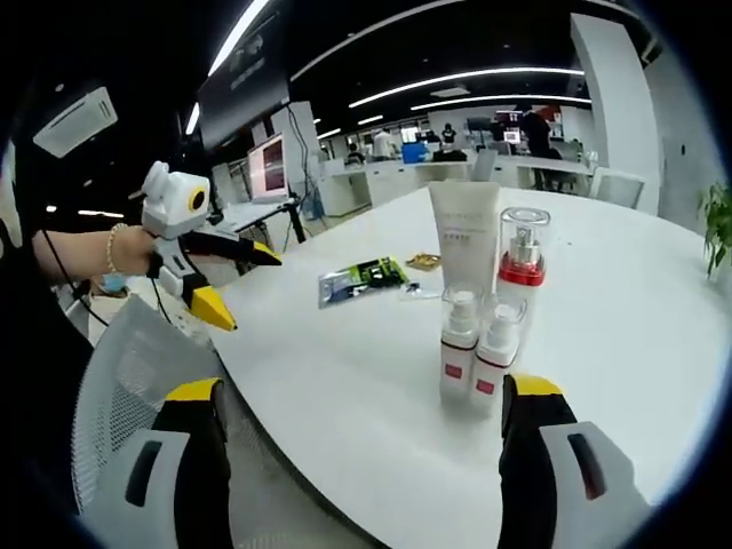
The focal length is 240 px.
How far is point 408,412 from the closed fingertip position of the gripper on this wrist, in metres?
0.116

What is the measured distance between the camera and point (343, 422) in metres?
0.209

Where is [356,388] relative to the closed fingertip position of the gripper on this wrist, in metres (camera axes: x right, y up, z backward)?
(-0.018, -0.070, -0.119)

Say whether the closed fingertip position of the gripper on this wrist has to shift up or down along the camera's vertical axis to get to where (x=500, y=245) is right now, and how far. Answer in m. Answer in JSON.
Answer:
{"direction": "up", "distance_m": 0.078}

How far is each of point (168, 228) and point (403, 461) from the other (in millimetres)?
318

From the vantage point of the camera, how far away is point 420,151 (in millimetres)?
2565

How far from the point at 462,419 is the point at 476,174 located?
225.3 cm

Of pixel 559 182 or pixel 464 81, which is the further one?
pixel 464 81

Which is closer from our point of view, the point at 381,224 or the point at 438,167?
the point at 381,224

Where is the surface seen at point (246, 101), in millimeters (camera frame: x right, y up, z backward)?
(-384, 574, -578)

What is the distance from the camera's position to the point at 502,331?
5.12 inches

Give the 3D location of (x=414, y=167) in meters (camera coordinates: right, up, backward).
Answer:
(0.583, 1.204, -2.491)

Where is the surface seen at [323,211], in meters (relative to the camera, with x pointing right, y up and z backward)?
(-0.681, 1.094, -4.030)

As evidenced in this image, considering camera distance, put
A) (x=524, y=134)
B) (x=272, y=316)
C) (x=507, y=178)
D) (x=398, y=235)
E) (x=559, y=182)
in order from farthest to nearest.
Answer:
(x=524, y=134) > (x=559, y=182) > (x=507, y=178) > (x=398, y=235) > (x=272, y=316)

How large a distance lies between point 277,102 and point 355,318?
0.623m

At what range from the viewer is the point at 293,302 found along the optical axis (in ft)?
1.452

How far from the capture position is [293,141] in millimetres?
4067

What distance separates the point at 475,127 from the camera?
415.0 centimetres

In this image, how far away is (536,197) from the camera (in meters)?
0.736

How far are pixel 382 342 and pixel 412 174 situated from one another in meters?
2.607

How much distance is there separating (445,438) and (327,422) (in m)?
0.117

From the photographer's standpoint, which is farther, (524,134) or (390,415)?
(524,134)

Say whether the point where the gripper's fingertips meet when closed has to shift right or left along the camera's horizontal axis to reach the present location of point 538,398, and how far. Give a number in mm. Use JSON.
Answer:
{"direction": "right", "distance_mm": 60}

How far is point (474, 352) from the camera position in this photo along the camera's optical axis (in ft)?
0.517

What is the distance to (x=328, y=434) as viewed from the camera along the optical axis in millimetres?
199

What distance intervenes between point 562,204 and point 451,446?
34.98 inches

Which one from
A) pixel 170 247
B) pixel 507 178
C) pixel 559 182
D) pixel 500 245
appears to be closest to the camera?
pixel 500 245
